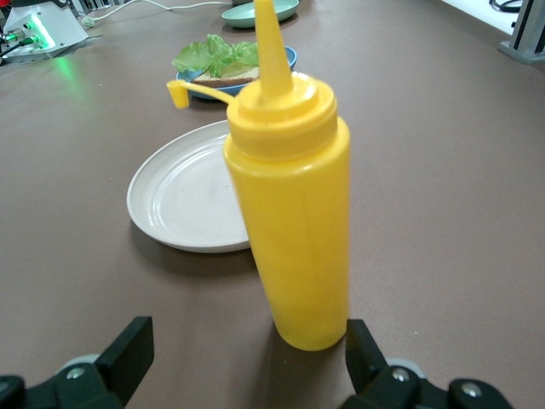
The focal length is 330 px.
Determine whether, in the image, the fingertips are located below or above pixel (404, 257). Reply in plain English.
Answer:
The fingertips appear below pixel (404, 257) in the image.
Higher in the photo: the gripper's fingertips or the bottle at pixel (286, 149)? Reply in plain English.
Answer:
The bottle at pixel (286, 149) is higher in the photo.
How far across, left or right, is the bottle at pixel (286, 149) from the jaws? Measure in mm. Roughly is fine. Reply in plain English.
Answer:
14 millimetres to the right, approximately.
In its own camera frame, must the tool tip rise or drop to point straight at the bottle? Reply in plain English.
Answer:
Camera frame says up.
